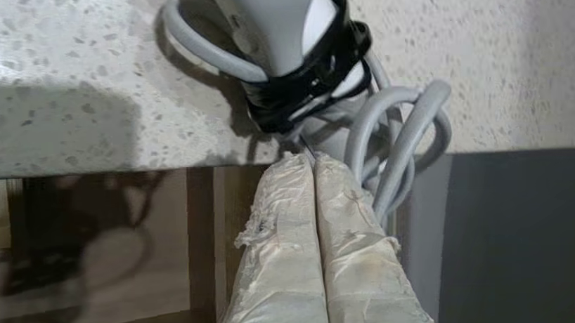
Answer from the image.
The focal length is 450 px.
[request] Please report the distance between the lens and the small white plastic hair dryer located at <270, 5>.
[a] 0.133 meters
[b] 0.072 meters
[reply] a
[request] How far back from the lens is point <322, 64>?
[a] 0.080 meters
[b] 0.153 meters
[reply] b
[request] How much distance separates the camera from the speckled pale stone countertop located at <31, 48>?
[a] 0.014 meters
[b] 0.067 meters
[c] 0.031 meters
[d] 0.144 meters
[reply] d
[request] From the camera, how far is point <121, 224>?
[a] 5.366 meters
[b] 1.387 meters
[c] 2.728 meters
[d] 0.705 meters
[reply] d
